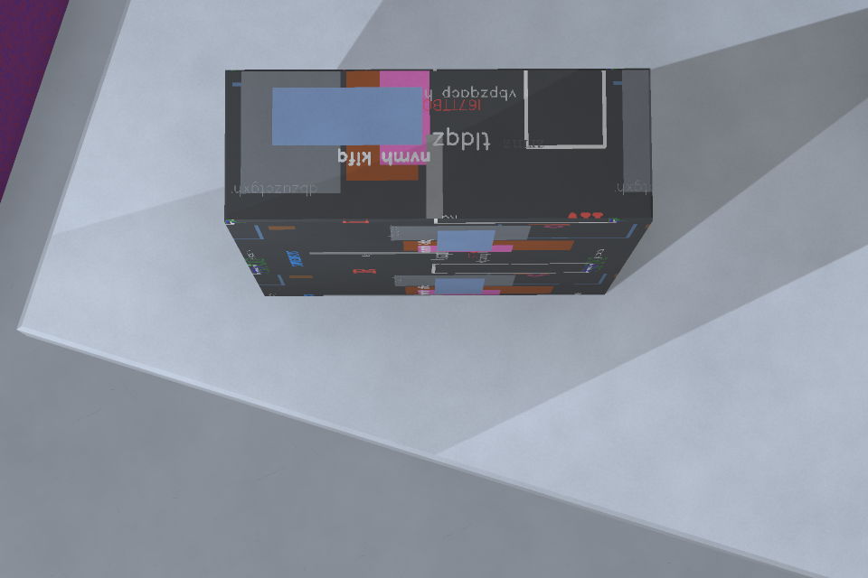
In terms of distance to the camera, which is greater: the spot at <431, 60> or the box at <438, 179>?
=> the spot at <431, 60>
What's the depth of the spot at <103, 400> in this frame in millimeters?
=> 1872 millimetres
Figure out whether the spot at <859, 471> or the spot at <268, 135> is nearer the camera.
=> the spot at <268, 135>
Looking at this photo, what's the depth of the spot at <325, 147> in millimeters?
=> 805 millimetres
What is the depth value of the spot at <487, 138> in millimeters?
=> 806 millimetres
